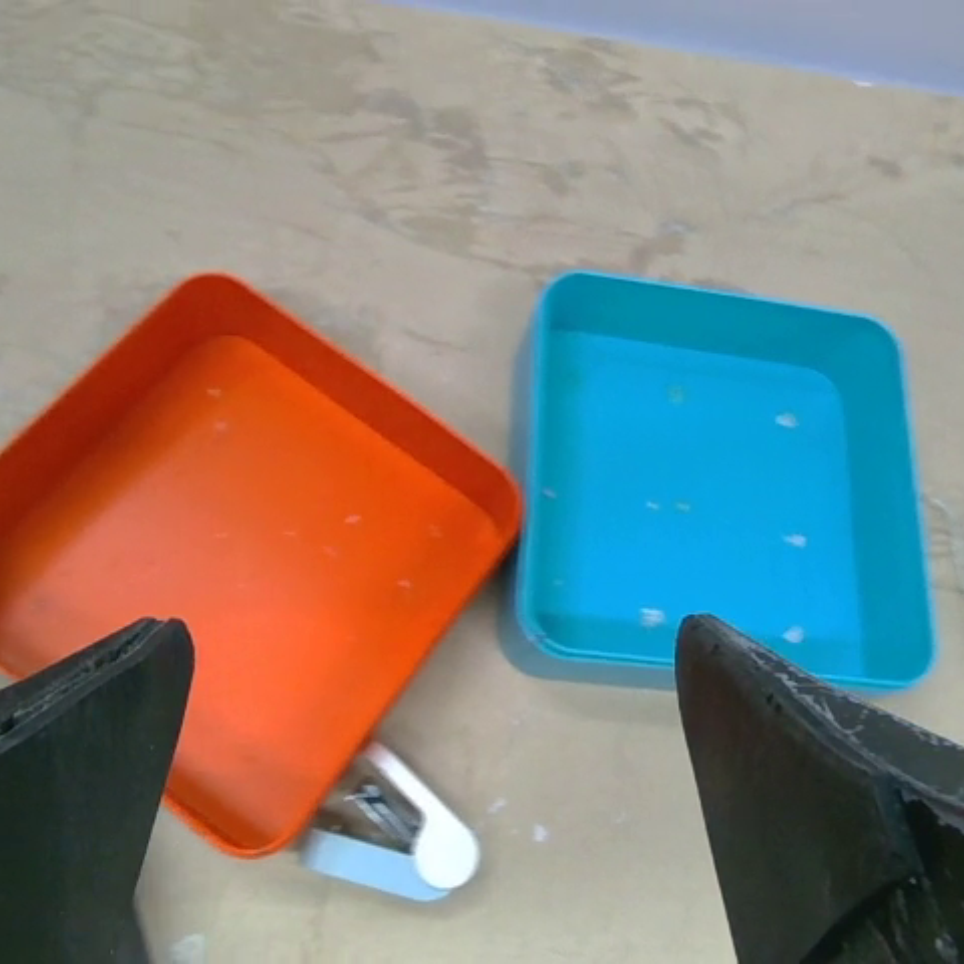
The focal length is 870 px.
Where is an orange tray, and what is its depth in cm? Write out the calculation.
Location: (233, 493)
Opposite edges: (52, 408), (400, 690)
Apparent size = √((400 - 52)² + (690 - 408)²) = 448 px
Real size ≈ 19.0 cm
Depth = focal length · real size / apparent size = 870 · 19.0 / 448 = 36.9 cm
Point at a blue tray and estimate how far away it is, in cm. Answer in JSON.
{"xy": [713, 456], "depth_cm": 45.0}
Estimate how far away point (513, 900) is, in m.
0.36
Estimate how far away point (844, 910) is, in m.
0.08
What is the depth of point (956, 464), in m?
0.47
